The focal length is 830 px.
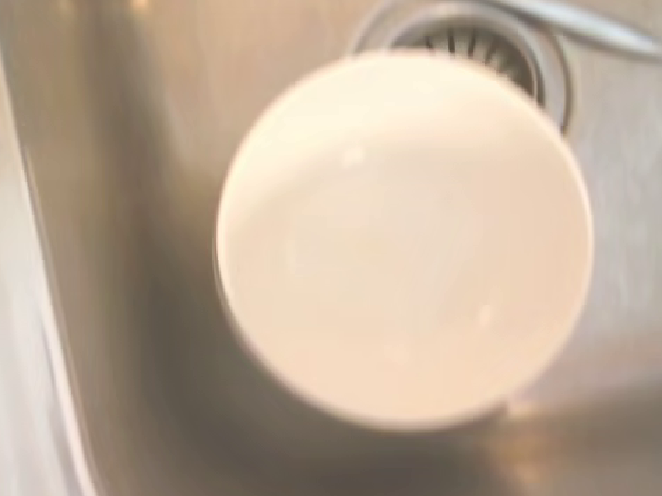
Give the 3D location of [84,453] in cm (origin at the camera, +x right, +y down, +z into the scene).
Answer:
(-7.3, 6.1, 24.3)

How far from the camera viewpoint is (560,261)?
0.349 m

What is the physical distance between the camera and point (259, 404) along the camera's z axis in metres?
0.431

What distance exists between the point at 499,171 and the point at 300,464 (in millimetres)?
178

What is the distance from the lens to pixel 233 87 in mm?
438

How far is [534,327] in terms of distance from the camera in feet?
1.134

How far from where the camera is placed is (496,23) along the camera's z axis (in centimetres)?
45.0

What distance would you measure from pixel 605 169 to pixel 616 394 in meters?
0.119

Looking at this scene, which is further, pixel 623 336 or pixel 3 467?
pixel 623 336

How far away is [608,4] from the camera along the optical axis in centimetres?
45.5

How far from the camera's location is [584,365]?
44.8cm

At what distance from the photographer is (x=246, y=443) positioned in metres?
0.415

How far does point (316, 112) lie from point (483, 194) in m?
0.077

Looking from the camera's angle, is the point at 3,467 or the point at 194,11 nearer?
the point at 3,467

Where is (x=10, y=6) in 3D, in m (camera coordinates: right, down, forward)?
(-0.103, -0.078, 0.273)

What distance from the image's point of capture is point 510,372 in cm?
34.2

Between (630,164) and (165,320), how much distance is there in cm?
25.8

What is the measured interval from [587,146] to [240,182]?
0.689 feet

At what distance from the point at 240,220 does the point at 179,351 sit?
11.0 centimetres

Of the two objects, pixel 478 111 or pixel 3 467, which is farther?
pixel 478 111

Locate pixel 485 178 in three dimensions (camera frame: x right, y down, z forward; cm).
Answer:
(6.4, -2.9, 34.9)
